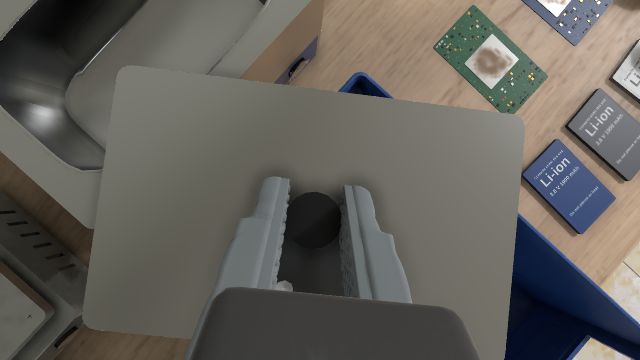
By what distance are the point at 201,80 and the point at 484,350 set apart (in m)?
0.169

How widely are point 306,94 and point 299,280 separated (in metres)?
0.080

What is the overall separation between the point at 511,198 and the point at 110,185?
17.3cm

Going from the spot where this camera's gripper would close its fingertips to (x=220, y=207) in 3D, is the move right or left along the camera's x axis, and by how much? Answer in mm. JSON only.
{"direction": "left", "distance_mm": 40}

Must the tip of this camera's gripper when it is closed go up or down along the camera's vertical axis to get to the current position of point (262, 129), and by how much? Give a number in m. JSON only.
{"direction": "up", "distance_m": 0.030}

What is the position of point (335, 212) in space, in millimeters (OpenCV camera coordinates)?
(6, 12, 154)

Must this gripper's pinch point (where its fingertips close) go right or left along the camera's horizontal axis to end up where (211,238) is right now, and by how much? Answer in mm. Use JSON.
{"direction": "left", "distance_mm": 44}

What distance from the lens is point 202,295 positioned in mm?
169

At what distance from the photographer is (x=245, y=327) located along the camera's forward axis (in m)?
0.043

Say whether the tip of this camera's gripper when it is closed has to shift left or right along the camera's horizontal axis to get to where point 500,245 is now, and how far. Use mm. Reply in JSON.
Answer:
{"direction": "right", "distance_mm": 82}

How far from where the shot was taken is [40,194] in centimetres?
32.5

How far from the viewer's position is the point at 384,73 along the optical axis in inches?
13.38

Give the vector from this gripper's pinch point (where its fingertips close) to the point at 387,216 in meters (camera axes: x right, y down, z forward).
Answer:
(0.032, 0.008, 0.006)

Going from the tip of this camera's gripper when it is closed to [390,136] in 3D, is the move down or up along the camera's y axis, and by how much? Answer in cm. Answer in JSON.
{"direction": "up", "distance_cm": 2.7}

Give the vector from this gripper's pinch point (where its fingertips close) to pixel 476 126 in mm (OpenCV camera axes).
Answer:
(72, -32, 10)

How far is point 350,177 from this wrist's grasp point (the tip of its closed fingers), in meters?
0.019

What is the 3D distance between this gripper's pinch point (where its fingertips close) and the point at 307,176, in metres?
0.011

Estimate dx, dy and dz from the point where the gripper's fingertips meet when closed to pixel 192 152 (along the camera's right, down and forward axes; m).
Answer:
(-0.052, -0.020, 0.003)

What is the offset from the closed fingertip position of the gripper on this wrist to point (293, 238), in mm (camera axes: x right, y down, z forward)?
(-8, 14, -16)

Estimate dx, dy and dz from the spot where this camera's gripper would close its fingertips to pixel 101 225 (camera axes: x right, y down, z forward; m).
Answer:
(-0.089, 0.011, 0.000)
